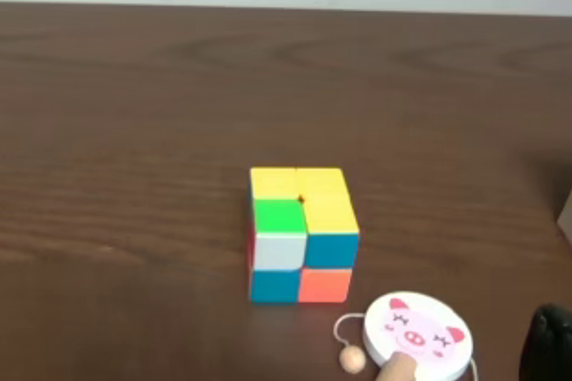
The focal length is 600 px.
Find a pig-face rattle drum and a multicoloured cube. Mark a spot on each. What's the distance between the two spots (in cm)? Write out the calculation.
Pig-face rattle drum: at (418, 339), depth ≈ 27.7 cm
Multicoloured cube: at (305, 235), depth ≈ 27.9 cm
Offset across the image ≈ 7.2 cm
Depth offset = 27.9 − 27.7 = 0.2 cm
Total distance = √(offset across the image² + depth offset²) = √(7.2² + 0.2²) = 7.2 cm
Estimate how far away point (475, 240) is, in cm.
34.7
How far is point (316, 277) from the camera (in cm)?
29.6
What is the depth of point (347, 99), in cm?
47.5
